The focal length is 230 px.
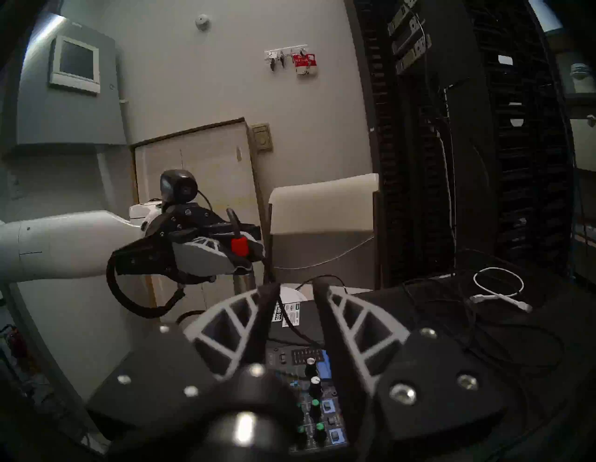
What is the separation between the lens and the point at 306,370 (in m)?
0.241

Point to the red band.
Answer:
(239,246)

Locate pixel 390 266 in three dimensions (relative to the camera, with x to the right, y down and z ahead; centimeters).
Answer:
(49.1, 20.5, 112.8)

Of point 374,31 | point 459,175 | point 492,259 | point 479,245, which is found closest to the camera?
point 492,259

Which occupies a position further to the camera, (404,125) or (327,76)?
(327,76)

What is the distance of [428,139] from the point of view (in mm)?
979

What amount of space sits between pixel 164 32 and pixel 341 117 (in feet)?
3.397

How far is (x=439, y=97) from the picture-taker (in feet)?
3.169

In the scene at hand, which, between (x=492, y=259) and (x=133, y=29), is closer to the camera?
(x=492, y=259)

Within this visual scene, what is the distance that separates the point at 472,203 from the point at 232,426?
60.2 cm

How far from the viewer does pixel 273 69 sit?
1.035 metres

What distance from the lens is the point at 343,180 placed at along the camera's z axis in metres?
0.897

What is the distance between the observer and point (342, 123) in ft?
3.615

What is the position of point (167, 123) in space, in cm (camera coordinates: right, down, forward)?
(-65.2, -52.4, 108.6)

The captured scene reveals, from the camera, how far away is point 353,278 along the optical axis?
4.211 ft

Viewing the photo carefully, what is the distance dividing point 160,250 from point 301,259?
1092 millimetres

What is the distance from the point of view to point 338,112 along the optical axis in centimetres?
108.9

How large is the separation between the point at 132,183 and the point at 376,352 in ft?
4.397
